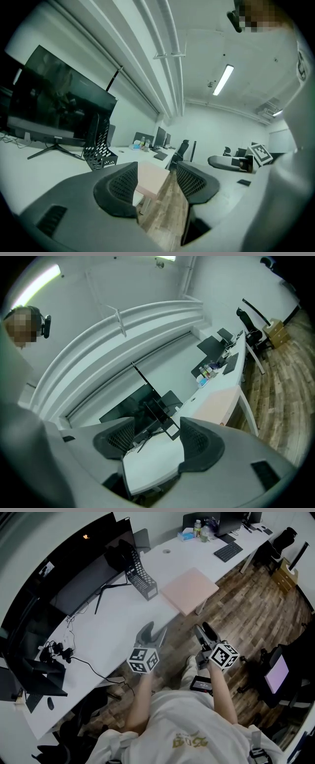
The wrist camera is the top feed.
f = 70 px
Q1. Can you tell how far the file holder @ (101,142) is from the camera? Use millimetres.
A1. The camera is 405 millimetres from the file holder @ (101,142).

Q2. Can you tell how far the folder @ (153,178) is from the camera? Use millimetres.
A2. The camera is 380 millimetres from the folder @ (153,178).

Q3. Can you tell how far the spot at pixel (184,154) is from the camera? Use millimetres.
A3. The camera is 2735 millimetres from the spot at pixel (184,154).

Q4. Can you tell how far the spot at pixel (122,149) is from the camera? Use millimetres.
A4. The camera is 818 millimetres from the spot at pixel (122,149).

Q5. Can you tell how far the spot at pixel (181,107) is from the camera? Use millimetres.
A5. The camera is 2106 millimetres from the spot at pixel (181,107).

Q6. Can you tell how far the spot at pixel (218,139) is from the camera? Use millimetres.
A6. The camera is 2495 millimetres from the spot at pixel (218,139).

